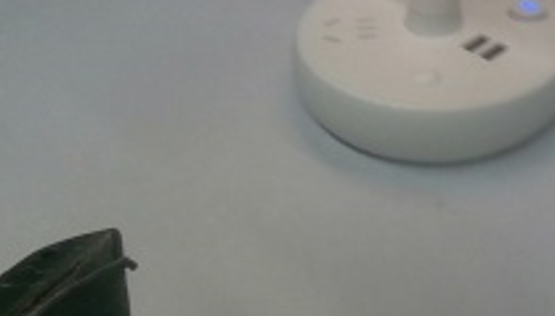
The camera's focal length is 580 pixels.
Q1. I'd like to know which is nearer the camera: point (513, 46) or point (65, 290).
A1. point (65, 290)

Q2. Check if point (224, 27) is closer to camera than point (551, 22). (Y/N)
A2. N

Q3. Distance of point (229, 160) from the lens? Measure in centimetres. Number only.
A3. 23.9

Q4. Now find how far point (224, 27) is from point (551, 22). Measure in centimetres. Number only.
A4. 16.5

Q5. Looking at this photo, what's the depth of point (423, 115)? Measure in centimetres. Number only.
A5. 20.1

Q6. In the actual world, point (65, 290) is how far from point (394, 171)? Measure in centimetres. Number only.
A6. 16.3

